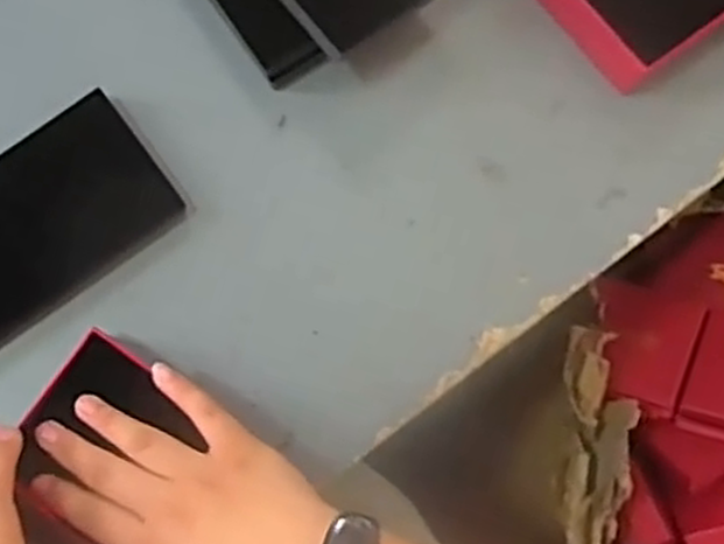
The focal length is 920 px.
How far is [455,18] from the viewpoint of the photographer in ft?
1.82

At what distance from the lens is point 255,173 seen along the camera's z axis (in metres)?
0.51

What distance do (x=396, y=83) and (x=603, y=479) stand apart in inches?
12.10

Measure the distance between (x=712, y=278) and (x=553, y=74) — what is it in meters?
0.34

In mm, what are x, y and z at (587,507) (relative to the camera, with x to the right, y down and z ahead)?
(146, 157, 652)

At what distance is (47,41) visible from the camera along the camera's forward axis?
518mm

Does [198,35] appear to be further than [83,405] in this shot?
Yes

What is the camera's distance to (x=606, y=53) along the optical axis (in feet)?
1.74

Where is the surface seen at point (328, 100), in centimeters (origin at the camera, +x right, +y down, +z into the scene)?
(-2.1, -9.8, 53.1)

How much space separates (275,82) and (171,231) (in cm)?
10.4

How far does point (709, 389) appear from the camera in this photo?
723 millimetres

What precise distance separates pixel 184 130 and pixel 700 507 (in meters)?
0.48

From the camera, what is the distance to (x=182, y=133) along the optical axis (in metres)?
0.51

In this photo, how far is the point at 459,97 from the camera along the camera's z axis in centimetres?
54.4

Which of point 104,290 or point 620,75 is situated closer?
point 104,290

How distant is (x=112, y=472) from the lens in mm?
428

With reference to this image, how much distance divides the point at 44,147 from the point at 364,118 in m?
0.18

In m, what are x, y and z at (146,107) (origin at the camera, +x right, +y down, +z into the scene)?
(-0.123, -0.093, 0.510)

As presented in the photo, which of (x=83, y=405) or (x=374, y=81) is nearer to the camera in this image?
(x=83, y=405)

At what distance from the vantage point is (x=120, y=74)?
514 mm

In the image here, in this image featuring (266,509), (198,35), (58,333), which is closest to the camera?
(266,509)

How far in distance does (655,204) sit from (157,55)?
0.945ft

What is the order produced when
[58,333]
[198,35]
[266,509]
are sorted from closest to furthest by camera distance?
1. [266,509]
2. [58,333]
3. [198,35]
